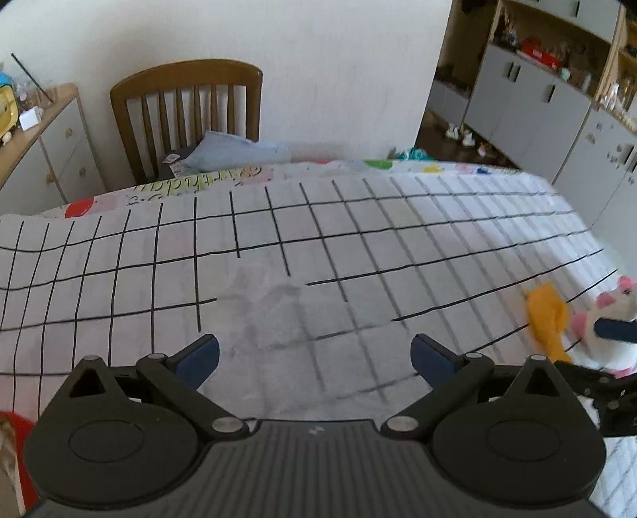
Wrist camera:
the spot at [333, 41] camera depth:
778 millimetres
camera range to the spot at [194, 318]:
214 millimetres
camera proximity the spot at [383, 381] vs the spot at [432, 368]:
the spot at [432, 368]
measured depth of the spot at [124, 215]:
273 millimetres
camera depth of the spot at [134, 59]:
599 millimetres
